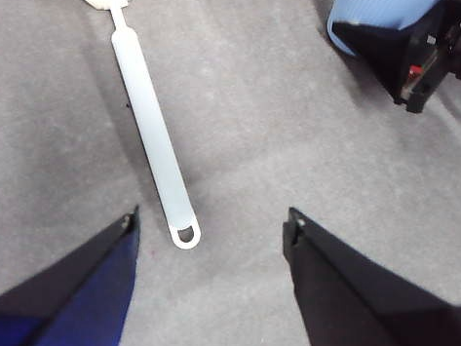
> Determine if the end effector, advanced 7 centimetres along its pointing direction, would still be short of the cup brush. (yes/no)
yes
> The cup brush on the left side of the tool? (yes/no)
yes
